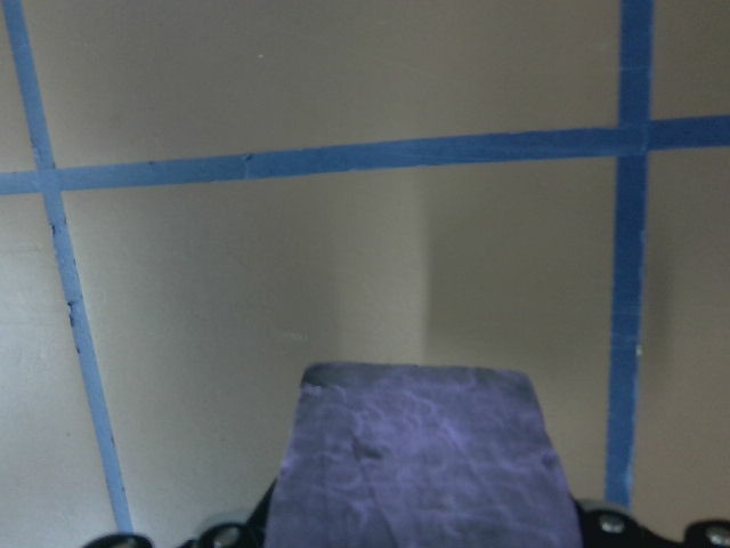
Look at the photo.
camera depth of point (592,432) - 20.9 cm.
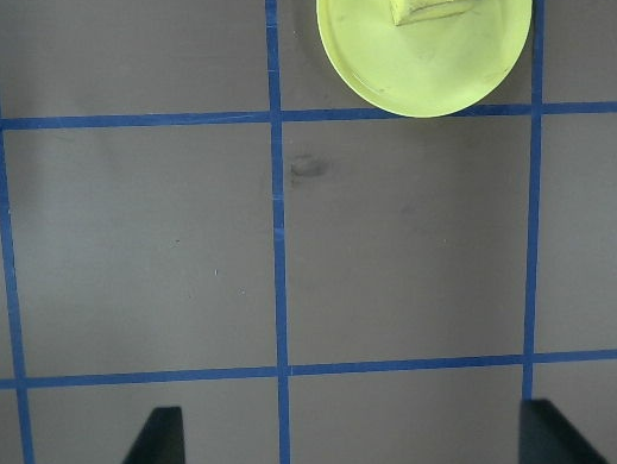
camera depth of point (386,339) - 53.4 cm.
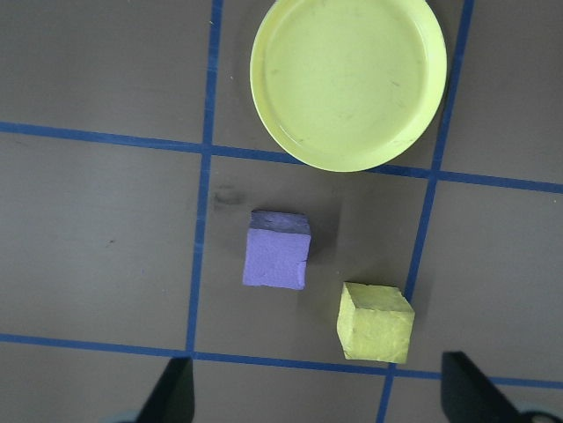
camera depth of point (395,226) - 44.9 cm.
